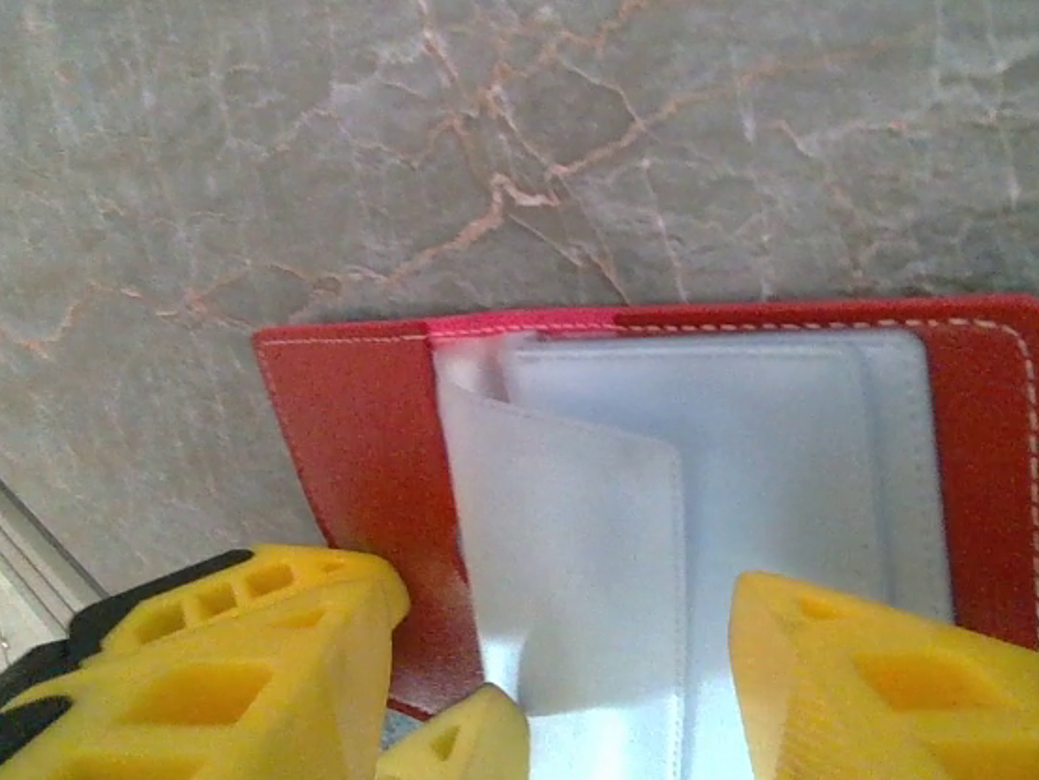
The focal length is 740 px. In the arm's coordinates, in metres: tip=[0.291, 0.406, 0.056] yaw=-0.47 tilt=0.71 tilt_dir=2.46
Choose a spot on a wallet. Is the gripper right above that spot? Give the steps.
Wallet: pixel (569, 477)
Spot straight below the gripper: (667, 517)
Offset right in the picture ≈ -0.018 m
Offset up in the picture ≈ 0.001 m
Picture right, in the arm's axes = (cos(yaw), sin(yaw)) = (cos(-0.47), sin(-0.47)) = (0.892, -0.453)
Picture up, in the arm's axes = (-sin(yaw), cos(yaw)) = (0.453, 0.892)
Move = offset right · picture right + offset up · picture up = -0.018 · (0.892, -0.453) + 0.001 · (0.453, 0.892) = (-0.016, 0.009) m
Target = tip + move = (0.291, 0.406) + (-0.016, 0.009) = (0.275, 0.415) m
Distance to move = √((-0.016)² + 0.009²) = 0.018 m
Lined up (within 0.02 m)? 0.018 < 0.02, so yes
